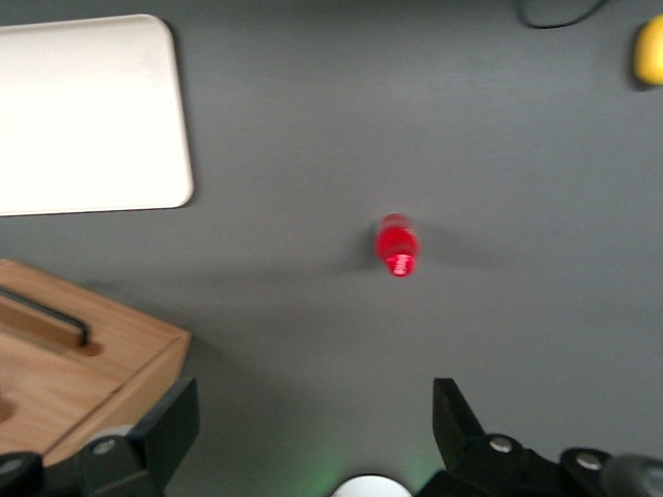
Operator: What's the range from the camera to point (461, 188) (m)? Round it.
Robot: 0.58m
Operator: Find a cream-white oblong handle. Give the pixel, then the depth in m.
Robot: I don't see any cream-white oblong handle in this image.
